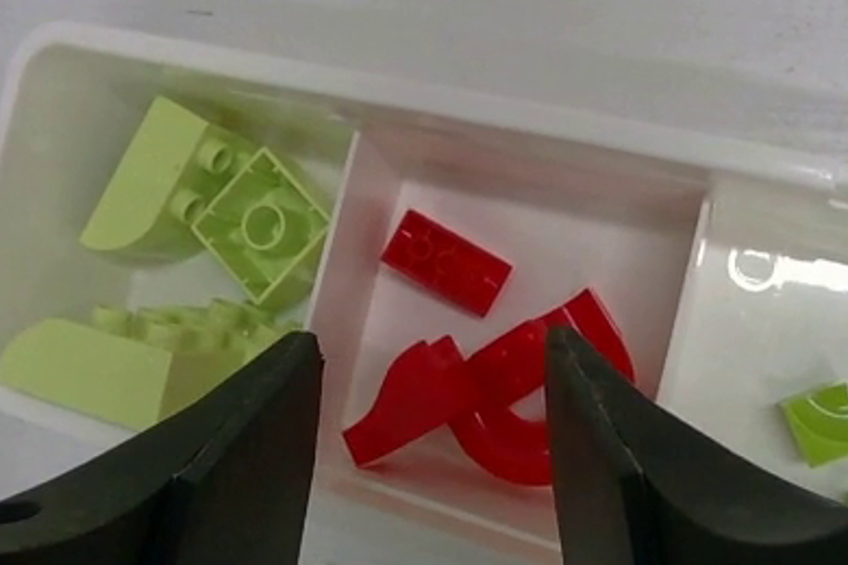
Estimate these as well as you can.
After swapping the lime green brick near (827, 427) with the red lego near (429, 253), is the red lego near (429, 253) on the right or left side of the lime green brick near (827, 427), as seen by the camera? right
If the white tray near (757, 272) were pushed to the left in the image, would it end up nearer the photo's centre? yes
If a person looks straight into the lens, is the lime green brick near (827, 427) on their left side relative to the red lego near (429, 253)? yes
